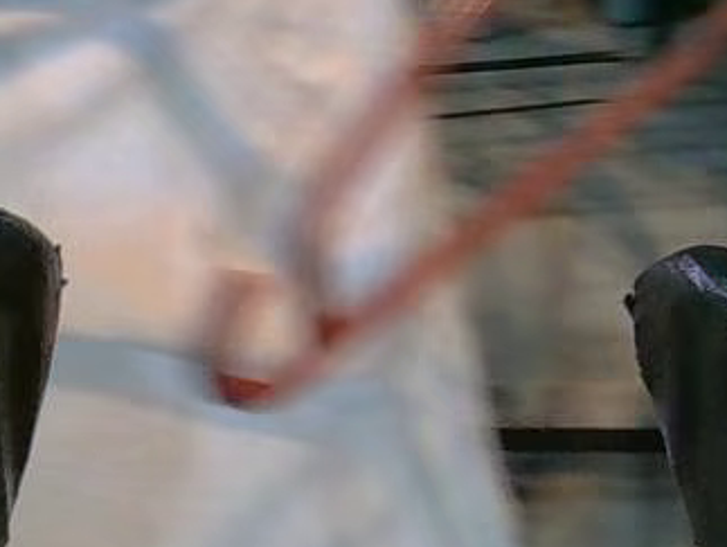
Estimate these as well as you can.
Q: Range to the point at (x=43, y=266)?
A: around 91 millimeters
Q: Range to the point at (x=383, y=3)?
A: around 417 millimeters
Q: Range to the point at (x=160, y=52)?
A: around 340 millimeters
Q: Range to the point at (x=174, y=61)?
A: around 346 millimeters
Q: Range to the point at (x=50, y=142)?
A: around 322 millimeters
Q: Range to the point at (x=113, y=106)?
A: around 334 millimeters
